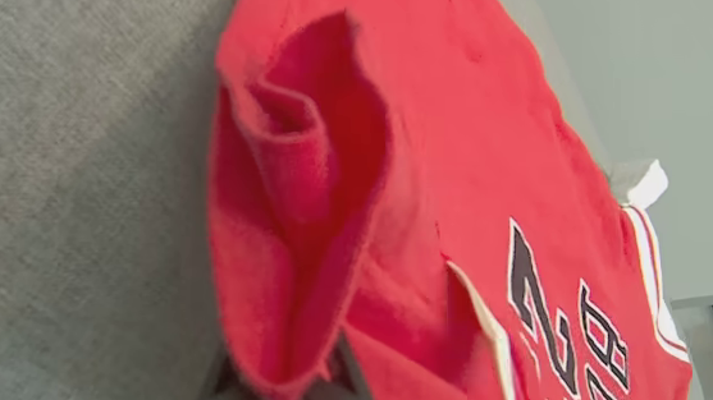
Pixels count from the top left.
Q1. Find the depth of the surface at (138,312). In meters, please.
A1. About 0.129 meters.

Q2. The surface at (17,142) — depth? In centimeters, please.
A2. About 11.4 centimeters.

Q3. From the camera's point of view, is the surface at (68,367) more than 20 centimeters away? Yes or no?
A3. No.

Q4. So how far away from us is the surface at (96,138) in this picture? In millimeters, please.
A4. About 126 millimeters.

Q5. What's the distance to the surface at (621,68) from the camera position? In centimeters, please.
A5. About 80.4 centimeters.

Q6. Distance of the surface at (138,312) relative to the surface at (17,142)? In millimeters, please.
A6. About 43 millimeters.

